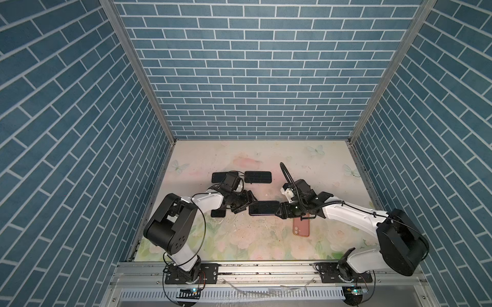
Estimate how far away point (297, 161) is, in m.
1.122
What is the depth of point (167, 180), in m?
1.043
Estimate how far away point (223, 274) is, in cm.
76.1
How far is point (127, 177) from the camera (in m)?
0.822
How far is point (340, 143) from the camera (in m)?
1.234
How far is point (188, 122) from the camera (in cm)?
117.6
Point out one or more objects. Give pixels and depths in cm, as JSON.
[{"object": "aluminium base rail", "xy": [252, 282], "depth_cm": 74.3}]
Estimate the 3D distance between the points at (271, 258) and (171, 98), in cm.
95.1
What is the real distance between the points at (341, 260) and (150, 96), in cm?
114.5
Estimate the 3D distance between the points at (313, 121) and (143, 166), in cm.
98.2
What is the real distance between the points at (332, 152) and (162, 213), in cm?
102.5
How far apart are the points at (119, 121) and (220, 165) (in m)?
0.524
